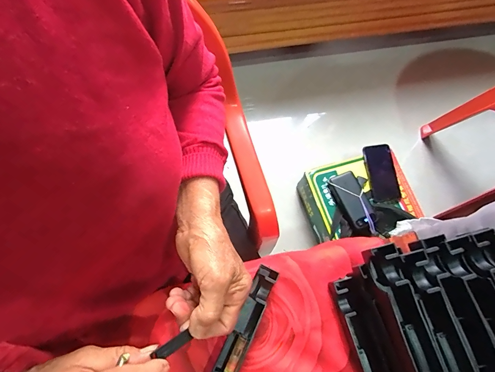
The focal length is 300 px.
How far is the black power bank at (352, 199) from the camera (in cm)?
79.4
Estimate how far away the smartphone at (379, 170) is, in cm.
85.1
